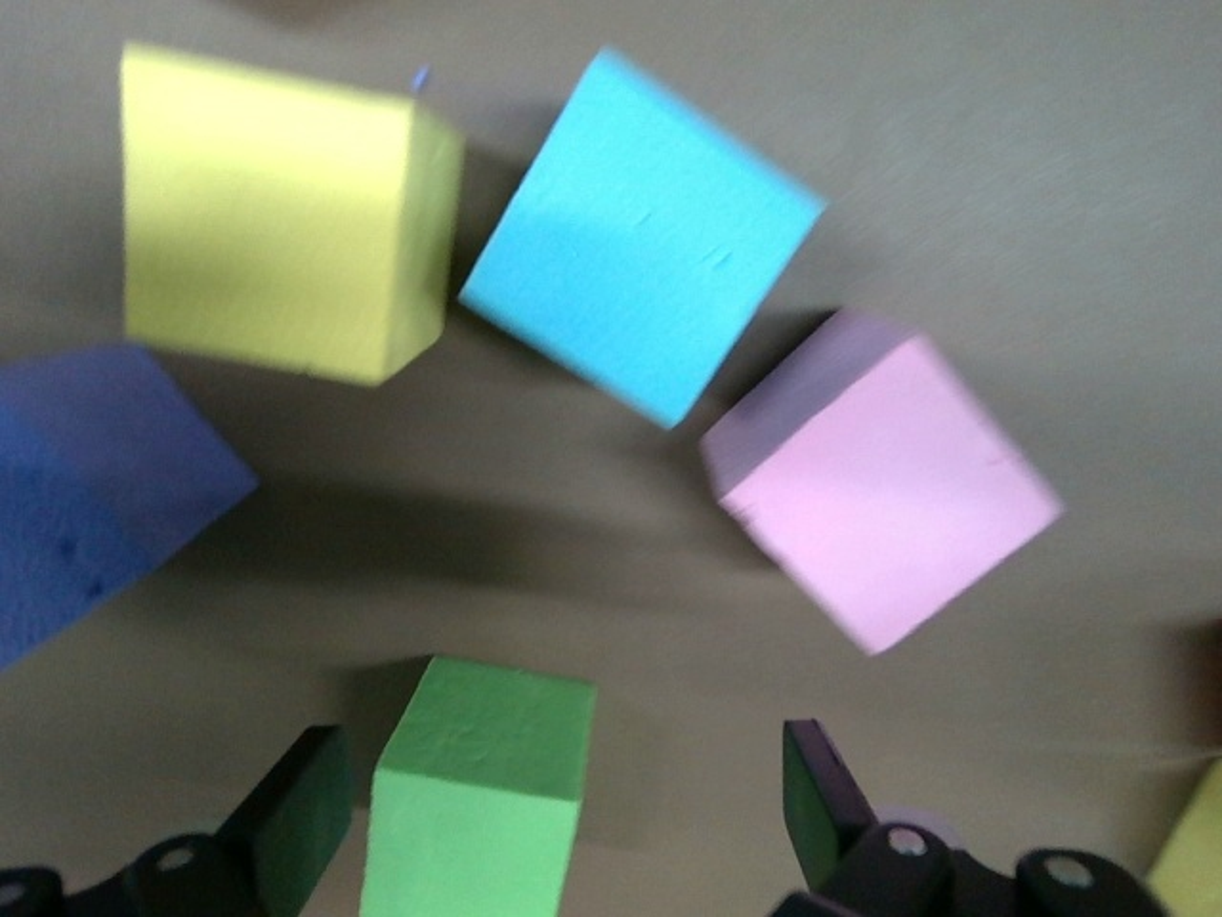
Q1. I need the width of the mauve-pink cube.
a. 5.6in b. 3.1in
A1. b

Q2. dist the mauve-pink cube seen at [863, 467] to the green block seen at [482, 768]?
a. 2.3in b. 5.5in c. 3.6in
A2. b

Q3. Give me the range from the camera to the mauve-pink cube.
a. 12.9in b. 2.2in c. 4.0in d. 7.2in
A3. d

